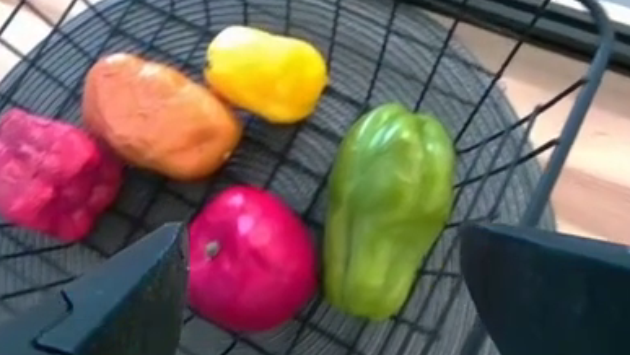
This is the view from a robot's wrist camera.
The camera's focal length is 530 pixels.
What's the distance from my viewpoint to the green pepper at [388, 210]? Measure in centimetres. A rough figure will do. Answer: Approximately 24 cm.
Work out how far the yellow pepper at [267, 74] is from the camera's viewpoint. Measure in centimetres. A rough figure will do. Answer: Approximately 28 cm.
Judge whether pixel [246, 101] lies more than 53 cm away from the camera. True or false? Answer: False.
